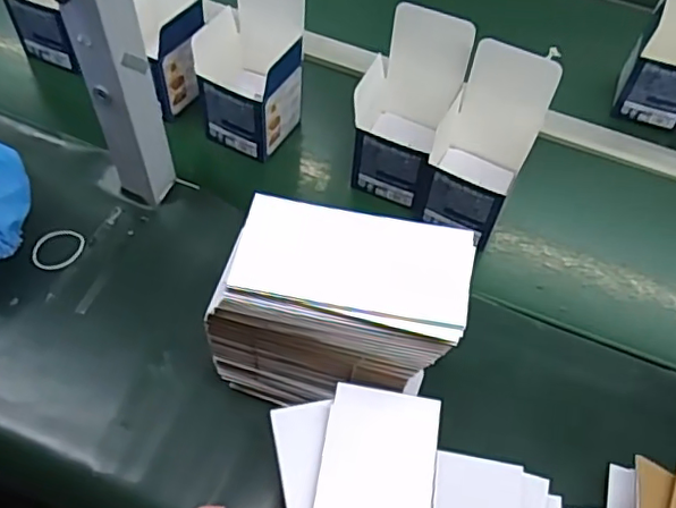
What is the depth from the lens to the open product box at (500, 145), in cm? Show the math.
Opposite edges: (527, 50), (443, 223)
Physical span parallel to the image plane ~ 18.7 cm
Span in pixels = sqrt((527 - 443)**2 + (223 - 50)**2) = 192 px
Focal length ~ 650 px
Distance from the camera = focal length * physical span / span in pixels = 650 * 18.7 / 192 = 63.3 cm
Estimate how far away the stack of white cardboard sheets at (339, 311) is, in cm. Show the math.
Opposite edges: (206, 308), (469, 308)
Physical span parallel to the image plane ~ 20.9 cm
Span in pixels = 469 - 206 = 263 px
Distance from the camera = focal length * physical span / span in pixels = 650 * 20.9 / 263 = 51.7 cm
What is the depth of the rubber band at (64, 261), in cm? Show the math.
Opposite edges: (31, 250), (84, 250)
Physical span parallel to the image plane ~ 5.2 cm
Span in pixels = 84 - 31 = 53 px
Distance from the camera = focal length * physical span / span in pixels = 650 * 5.2 / 53 = 63.8 cm
